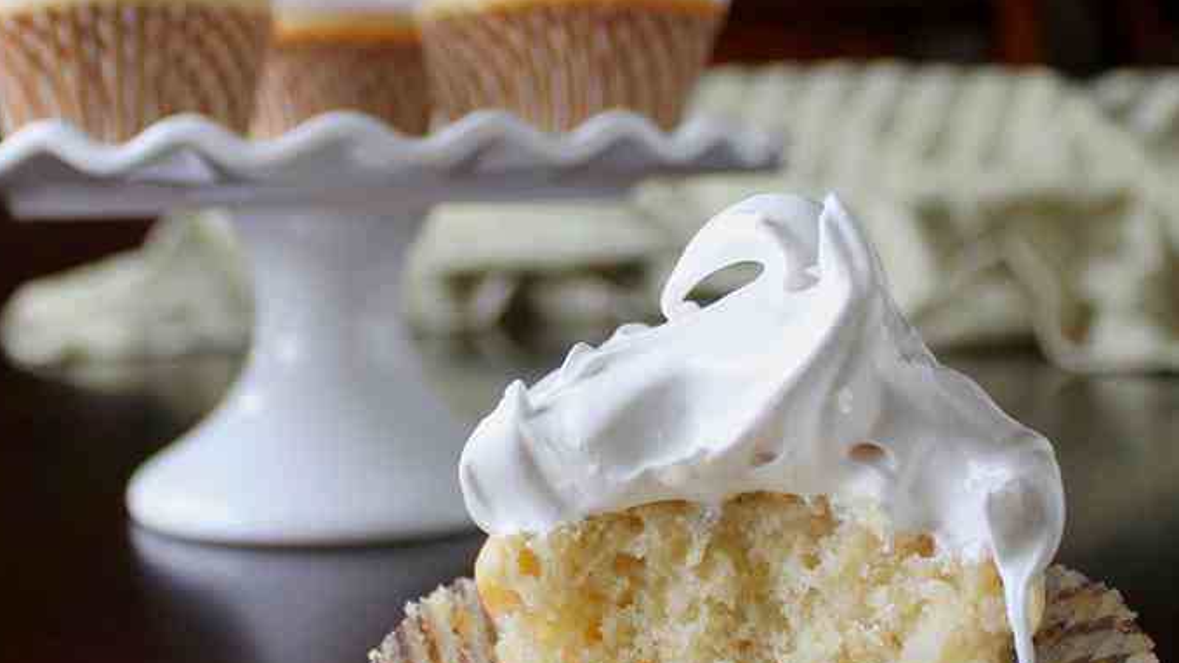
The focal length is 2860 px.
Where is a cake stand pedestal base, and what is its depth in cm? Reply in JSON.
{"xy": [315, 401], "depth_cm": 55.1}
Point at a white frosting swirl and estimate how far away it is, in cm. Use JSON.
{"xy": [778, 408], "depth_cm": 32.3}
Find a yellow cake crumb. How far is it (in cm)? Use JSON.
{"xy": [747, 660], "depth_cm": 34.1}
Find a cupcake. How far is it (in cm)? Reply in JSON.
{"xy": [764, 549], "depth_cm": 33.7}
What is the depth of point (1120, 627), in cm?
34.1
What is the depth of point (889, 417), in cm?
32.8
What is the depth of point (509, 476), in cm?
32.8
